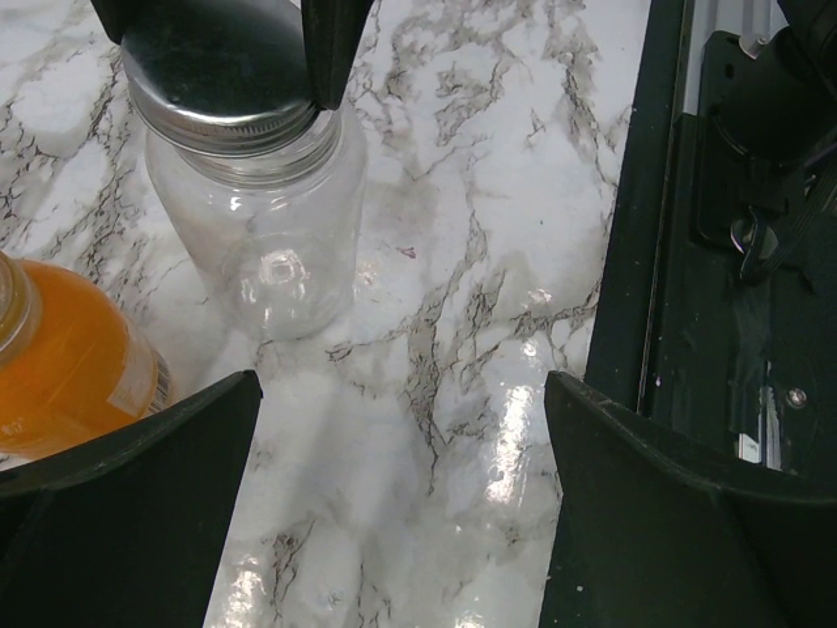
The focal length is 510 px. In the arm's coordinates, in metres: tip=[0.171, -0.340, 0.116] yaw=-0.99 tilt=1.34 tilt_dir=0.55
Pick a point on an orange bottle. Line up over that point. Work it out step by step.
Orange bottle: at (83, 373)
Spot straight below the gripper: (386, 455)
Error right in the picture: about -0.102 m
Error up in the picture: about 0.008 m
Picture right, in the arm's axes = (cos(yaw), sin(yaw)) = (cos(-0.99), sin(-0.99)) = (0.549, -0.836)
Picture up, in the arm's axes = (-sin(yaw), cos(yaw)) = (0.836, 0.549)
Move = error right * picture right + error up * picture up = -0.102 * (0.549, -0.836) + 0.008 * (0.836, 0.549) = (-0.049, 0.090) m
Target = tip + move = (0.171, -0.340) + (-0.049, 0.090) = (0.122, -0.250) m
Length of the move = sqrt((-0.049)^2 + 0.090^2) = 0.102 m
Lined up before the move (within 0.02 m)? 0.102 >= 0.02, so no
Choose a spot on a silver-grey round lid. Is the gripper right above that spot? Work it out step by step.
Silver-grey round lid: at (216, 71)
Spot straight below the gripper: (386, 455)
Error right in the picture: about -0.052 m
Error up in the picture: about 0.066 m
Picture right, in the arm's axes = (cos(yaw), sin(yaw)) = (cos(-0.99), sin(-0.99)) = (0.549, -0.836)
Picture up, in the arm's axes = (-sin(yaw), cos(yaw)) = (0.836, 0.549)
Move = error right * picture right + error up * picture up = -0.052 * (0.549, -0.836) + 0.066 * (0.836, 0.549) = (0.027, 0.080) m
Target = tip + move = (0.171, -0.340) + (0.027, 0.080) = (0.198, -0.260) m
Length of the move = sqrt(0.027^2 + 0.080^2) = 0.084 m
Lined up (within 0.02 m)? 0.084 >= 0.02, so no
